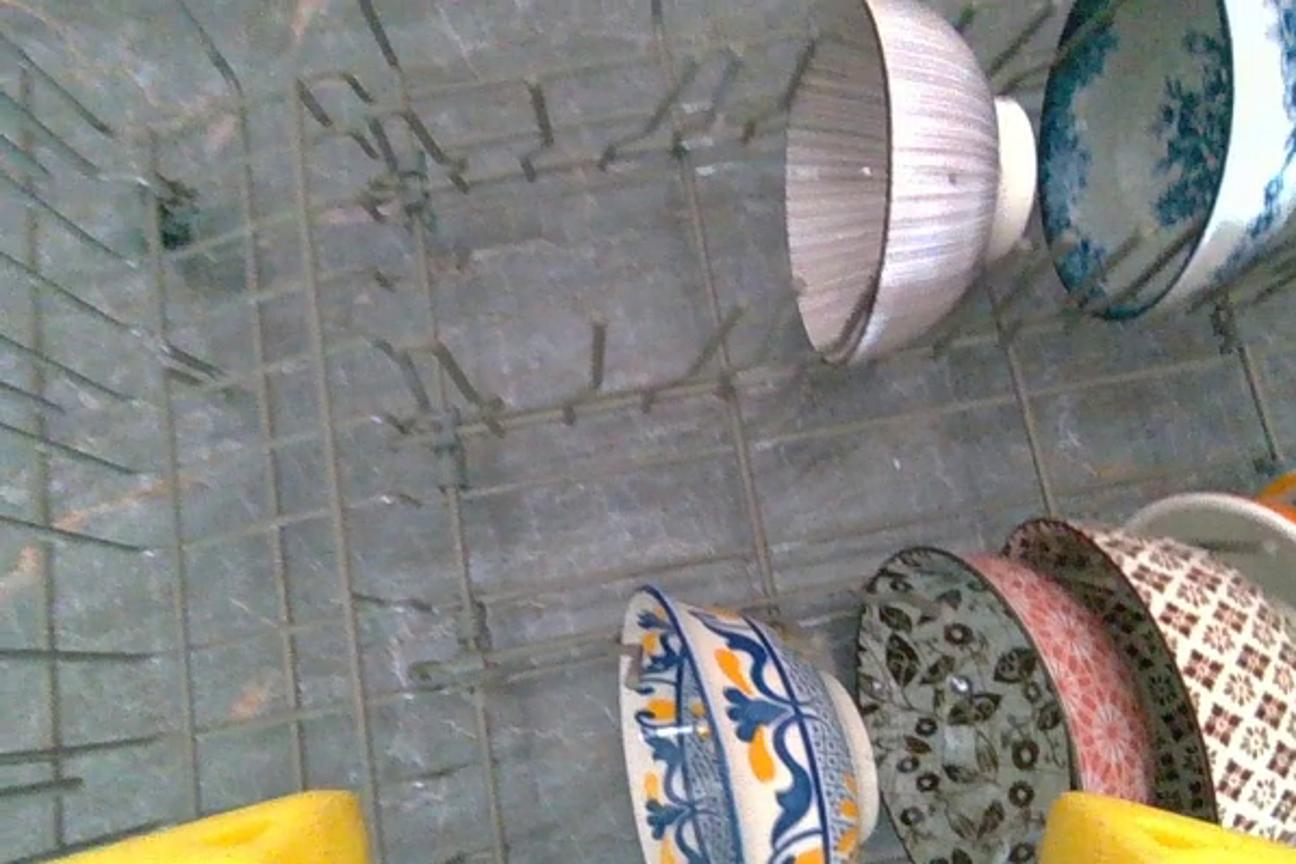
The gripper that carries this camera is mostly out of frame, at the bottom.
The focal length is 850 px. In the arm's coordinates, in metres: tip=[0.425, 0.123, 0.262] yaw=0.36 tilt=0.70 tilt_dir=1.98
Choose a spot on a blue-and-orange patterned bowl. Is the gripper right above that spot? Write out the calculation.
Blue-and-orange patterned bowl: at (739, 793)
Going straight down, the gripper lands at: (721, 775)
Offset right in the picture ≈ 0.004 m
Offset up in the picture ≈ -0.004 m
Picture right, in the arm's axes = (cos(yaw), sin(yaw)) = (cos(0.36), sin(0.36)) = (0.936, 0.352)
Picture up, in the arm's axes = (-sin(yaw), cos(yaw)) = (-0.352, 0.936)
Move = offset right × picture right + offset up × picture up = 0.004 × (0.936, 0.352) + (-0.004) × (-0.352, 0.936) = (0.005, -0.002) m
Target = tip + move = (0.425, 0.123) + (0.005, -0.002) = (0.430, 0.121) m
Distance to move = √(0.005² + (-0.002)²) = 0.005 m
Lined up (within 0.02 m)? 0.005 < 0.02, so yes
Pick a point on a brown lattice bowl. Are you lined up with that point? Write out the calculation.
Brown lattice bowl: at (1195, 684)
Going straight down, the gripper lands at: (721, 775)
Offset right in the picture ≈ 0.109 m
Offset up in the picture ≈ 0.021 m
Picture right, in the arm's axes = (cos(yaw), sin(yaw)) = (cos(0.36), sin(0.36)) = (0.936, 0.352)
Picture up, in the arm's axes = (-sin(yaw), cos(yaw)) = (-0.352, 0.936)
Move = offset right × picture right + offset up × picture up = 0.109 × (0.936, 0.352) + 0.021 × (-0.352, 0.936) = (0.095, 0.058) m
Target = tip + move = (0.425, 0.123) + (0.095, 0.058) = (0.520, 0.181) m
Distance to move = √(0.095² + 0.058²) = 0.111 m
Lined up (within 0.02 m)? 0.111 ≥ 0.02, so no
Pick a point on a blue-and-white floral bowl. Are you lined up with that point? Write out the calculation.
Blue-and-white floral bowl: at (1195, 153)
Going straight down, the gripper lands at: (721, 775)
Offset right in the picture ≈ 0.168 m
Offset up in the picture ≈ 0.209 m
Picture right, in the arm's axes = (cos(yaw), sin(yaw)) = (cos(0.36), sin(0.36)) = (0.936, 0.352)
Picture up, in the arm's axes = (-sin(yaw), cos(yaw)) = (-0.352, 0.936)
Move = offset right × picture right + offset up × picture up = 0.168 × (0.936, 0.352) + 0.209 × (-0.352, 0.936) = (0.084, 0.255) m
Target = tip + move = (0.425, 0.123) + (0.084, 0.255) = (0.509, 0.378) m
Distance to move = √(0.084² + 0.255²) = 0.268 m
Lined up (within 0.02 m)? 0.268 ≥ 0.02, so no
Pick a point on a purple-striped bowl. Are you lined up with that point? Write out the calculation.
Purple-striped bowl: at (891, 176)
Going straight down, the gripper lands at: (721, 775)
Offset right in the picture ≈ 0.044 m
Offset up in the picture ≈ 0.149 m
Picture right, in the arm's axes = (cos(yaw), sin(yaw)) = (cos(0.36), sin(0.36)) = (0.936, 0.352)
Picture up, in the arm's axes = (-sin(yaw), cos(yaw)) = (-0.352, 0.936)
Move = offset right × picture right + offset up × picture up = 0.044 × (0.936, 0.352) + 0.149 × (-0.352, 0.936) = (-0.011, 0.155) m
Target = tip + move = (0.425, 0.123) + (-0.011, 0.155) = (0.414, 0.278) m
Distance to move = √((-0.011)² + 0.155²) = 0.155 m
Lined up (within 0.02 m)? 0.155 ≥ 0.02, so no
